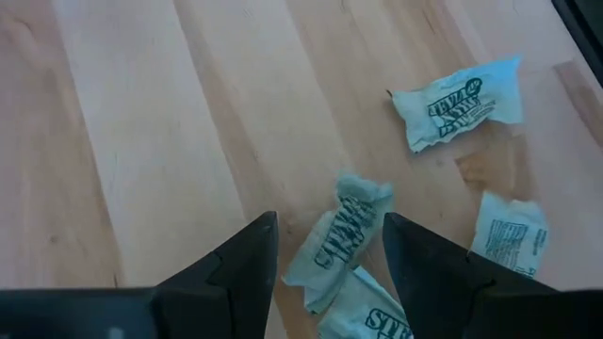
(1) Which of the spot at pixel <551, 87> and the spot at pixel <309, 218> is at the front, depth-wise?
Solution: The spot at pixel <309, 218>.
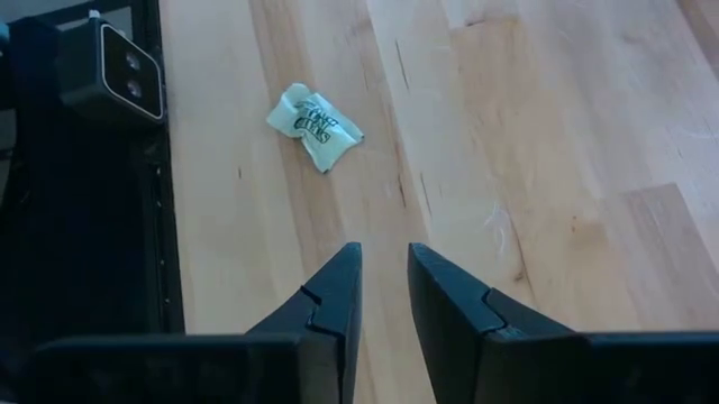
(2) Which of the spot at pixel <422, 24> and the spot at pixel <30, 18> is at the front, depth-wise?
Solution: The spot at pixel <422, 24>.
